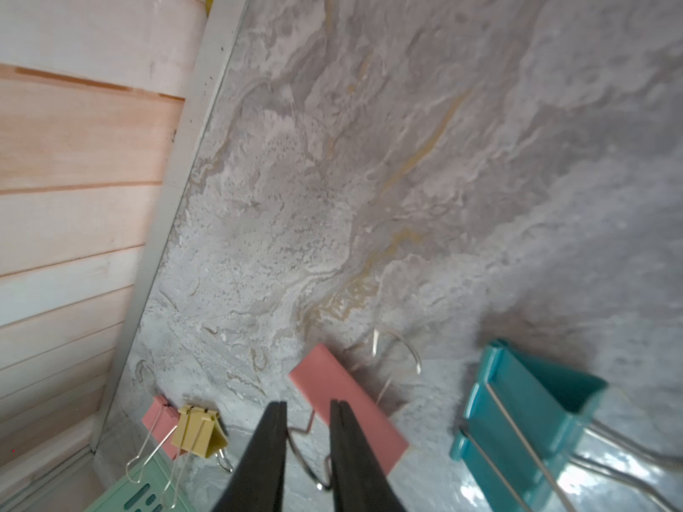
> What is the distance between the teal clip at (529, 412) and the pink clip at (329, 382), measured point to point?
Roughly 0.070 m in a straight line.
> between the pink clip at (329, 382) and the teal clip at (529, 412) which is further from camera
The pink clip, I'd say.
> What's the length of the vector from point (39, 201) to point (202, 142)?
That's roughly 0.105 m.
